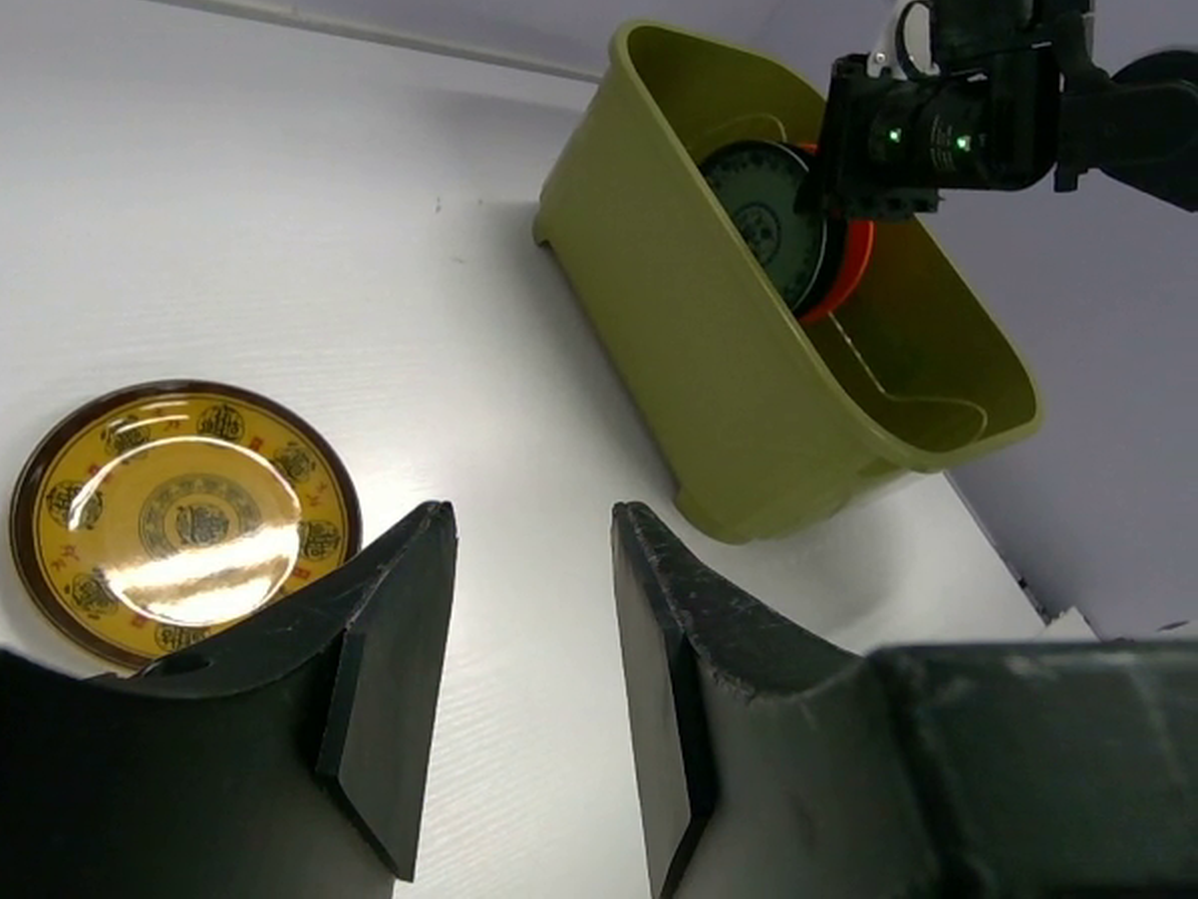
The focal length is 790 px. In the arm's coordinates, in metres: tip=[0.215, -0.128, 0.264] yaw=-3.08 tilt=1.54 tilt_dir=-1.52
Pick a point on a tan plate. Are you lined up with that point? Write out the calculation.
Tan plate: pixel (179, 506)
Spot straight below the gripper: (246, 786)
Error right in the image ~ -0.058 m
Error up in the image ~ 0.114 m
Image right, in the arm's axes = (cos(yaw), sin(yaw)) = (cos(-3.08), sin(-3.08)) = (-0.998, -0.062)
Image up, in the arm's axes = (-sin(yaw), cos(yaw)) = (0.062, -0.998)
Move = error right * image right + error up * image up = -0.058 * (-0.998, -0.062) + 0.114 * (0.062, -0.998) = (0.065, -0.110) m
Goal = tip + move = (0.215, -0.128) + (0.065, -0.110) = (0.280, -0.238) m
Distance to move = sqrt(0.065**2 + (-0.110)**2) = 0.128 m
Lined up (within 0.02 m)? 0.128 >= 0.02, so no
